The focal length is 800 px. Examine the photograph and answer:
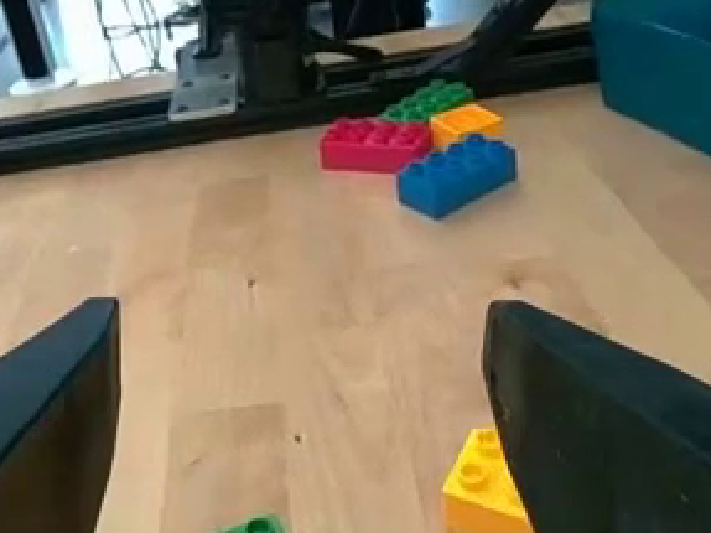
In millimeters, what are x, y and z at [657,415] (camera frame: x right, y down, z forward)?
(26, 13, 77)

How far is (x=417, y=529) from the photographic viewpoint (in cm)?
28.7

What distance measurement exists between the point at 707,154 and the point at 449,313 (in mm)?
204

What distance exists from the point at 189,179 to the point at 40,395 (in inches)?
18.53

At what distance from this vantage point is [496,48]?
0.576 meters

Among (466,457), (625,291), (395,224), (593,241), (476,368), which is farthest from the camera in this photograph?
(395,224)

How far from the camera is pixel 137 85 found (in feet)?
2.245

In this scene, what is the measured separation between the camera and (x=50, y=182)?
552mm

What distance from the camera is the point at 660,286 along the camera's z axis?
0.388 meters

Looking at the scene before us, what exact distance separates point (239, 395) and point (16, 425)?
11.25 inches

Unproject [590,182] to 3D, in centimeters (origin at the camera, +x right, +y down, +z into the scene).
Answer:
(13.0, -4.8, 47.5)

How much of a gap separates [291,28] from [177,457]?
0.334m

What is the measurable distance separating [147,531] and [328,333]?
12.6 centimetres

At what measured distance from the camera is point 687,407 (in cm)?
7.9

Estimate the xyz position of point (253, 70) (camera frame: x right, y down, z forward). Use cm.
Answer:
(-7.3, -14.1, 56.5)

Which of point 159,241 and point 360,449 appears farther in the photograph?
point 159,241

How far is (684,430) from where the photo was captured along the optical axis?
75 mm

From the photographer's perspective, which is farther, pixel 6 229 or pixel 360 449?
pixel 6 229

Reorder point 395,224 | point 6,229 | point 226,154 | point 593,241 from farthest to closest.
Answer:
1. point 226,154
2. point 6,229
3. point 395,224
4. point 593,241

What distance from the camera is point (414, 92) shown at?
0.579 m

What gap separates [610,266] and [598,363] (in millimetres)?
329

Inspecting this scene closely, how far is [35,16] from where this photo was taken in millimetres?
3198

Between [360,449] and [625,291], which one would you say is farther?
[625,291]
